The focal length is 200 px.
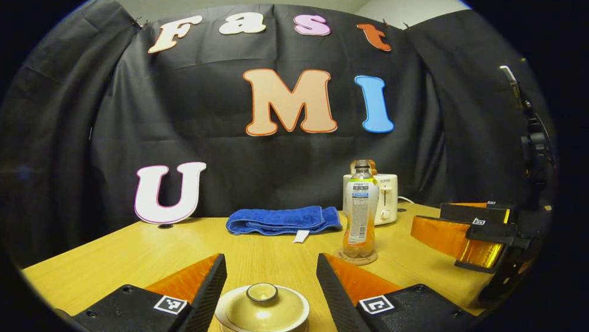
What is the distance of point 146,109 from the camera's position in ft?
2.335

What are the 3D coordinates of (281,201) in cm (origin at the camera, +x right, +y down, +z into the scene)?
(-5.6, 17.8, 83.0)

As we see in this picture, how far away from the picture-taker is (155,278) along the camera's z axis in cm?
21.7

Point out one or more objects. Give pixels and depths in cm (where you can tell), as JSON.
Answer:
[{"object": "small white toaster", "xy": [386, 197], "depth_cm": 57.1}, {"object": "clear plastic water bottle", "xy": [360, 212]}, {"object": "pale wooden table", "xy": [272, 249], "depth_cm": 43.0}, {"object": "folded blue towel", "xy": [281, 220], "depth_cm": 60.8}, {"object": "round brown coaster", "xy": [356, 260]}]

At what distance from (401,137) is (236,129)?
31.93 inches

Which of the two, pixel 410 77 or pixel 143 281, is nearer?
pixel 143 281

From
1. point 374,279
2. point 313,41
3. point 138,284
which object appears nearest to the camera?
point 374,279

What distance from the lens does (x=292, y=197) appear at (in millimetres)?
833

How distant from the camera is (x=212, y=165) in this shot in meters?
0.788

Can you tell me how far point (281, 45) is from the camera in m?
0.795

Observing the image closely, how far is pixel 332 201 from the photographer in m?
0.848

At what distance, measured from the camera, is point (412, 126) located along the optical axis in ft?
2.907

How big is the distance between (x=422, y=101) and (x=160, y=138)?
1.436 metres

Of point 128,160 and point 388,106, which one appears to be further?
point 388,106

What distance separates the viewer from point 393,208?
1.873ft

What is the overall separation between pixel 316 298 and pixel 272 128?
68.7cm

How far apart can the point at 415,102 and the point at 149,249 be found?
53.23 inches

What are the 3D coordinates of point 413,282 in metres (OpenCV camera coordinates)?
(0.213, 0.219, 0.222)
